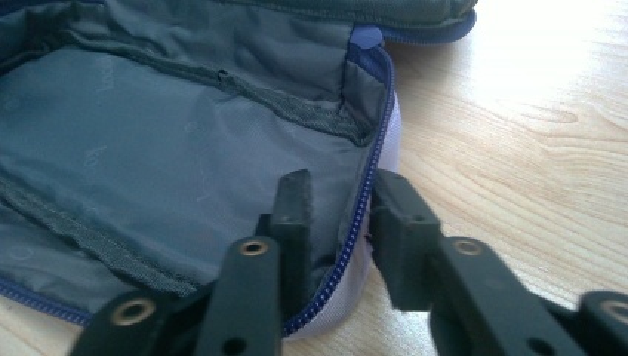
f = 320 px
So how far is point x=256, y=211 from point x=411, y=322 (centimetres)?
6.5 centimetres

Which of point x=256, y=211 or point x=498, y=104 is the shorter distance from the camera?
point x=256, y=211

How far back from the lens is point x=554, y=34 (centimetres)?
18.2 centimetres

Tell me if point x=200, y=39 is nearer to the camera than 30 centimetres.
yes

